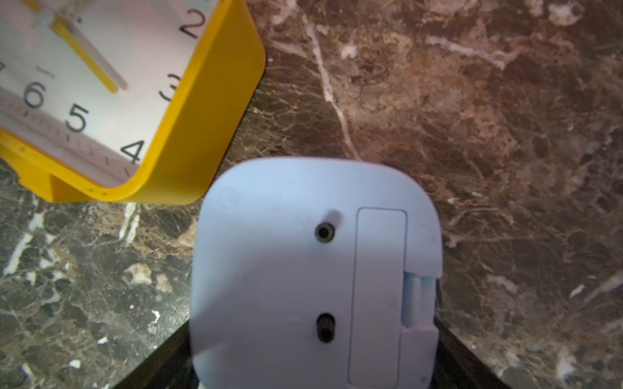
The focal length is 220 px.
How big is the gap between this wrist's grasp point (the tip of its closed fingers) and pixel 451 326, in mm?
75

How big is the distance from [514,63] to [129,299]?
236 mm

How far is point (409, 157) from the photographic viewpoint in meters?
0.114

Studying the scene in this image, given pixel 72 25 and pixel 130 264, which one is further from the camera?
pixel 130 264

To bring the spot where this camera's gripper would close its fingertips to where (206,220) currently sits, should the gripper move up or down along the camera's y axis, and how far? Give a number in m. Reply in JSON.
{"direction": "up", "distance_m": 0.045}

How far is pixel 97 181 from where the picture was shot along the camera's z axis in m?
0.082

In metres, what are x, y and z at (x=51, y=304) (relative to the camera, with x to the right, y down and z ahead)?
(-0.144, 0.055, 0.122)

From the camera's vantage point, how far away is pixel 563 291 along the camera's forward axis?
10.9 cm

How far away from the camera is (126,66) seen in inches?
3.61

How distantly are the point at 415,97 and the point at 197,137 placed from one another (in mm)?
108

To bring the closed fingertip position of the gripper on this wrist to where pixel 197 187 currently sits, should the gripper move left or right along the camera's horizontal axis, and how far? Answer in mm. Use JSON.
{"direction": "left", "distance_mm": 55}

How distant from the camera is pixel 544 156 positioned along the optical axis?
0.111m

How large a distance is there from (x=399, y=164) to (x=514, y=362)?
0.358 feet

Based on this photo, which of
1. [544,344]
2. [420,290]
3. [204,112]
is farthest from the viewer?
[544,344]

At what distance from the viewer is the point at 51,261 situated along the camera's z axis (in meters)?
0.122

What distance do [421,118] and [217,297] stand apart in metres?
0.119

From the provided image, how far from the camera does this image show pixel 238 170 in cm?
6.7

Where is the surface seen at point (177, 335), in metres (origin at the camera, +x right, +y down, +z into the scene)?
(-0.043, 0.041, 0.071)

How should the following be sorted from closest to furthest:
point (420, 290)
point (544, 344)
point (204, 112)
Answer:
point (420, 290), point (204, 112), point (544, 344)

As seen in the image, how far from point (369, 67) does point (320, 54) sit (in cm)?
2.7

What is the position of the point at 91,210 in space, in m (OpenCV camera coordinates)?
(-0.122, 0.006, 0.122)

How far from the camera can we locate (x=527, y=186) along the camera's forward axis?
4.36 inches

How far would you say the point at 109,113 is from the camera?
9.2 cm

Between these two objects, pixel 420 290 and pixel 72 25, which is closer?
pixel 420 290

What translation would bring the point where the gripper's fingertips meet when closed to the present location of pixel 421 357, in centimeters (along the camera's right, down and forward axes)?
(3.4, -0.5, -2.7)

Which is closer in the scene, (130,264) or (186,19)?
(186,19)

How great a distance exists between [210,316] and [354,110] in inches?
4.19
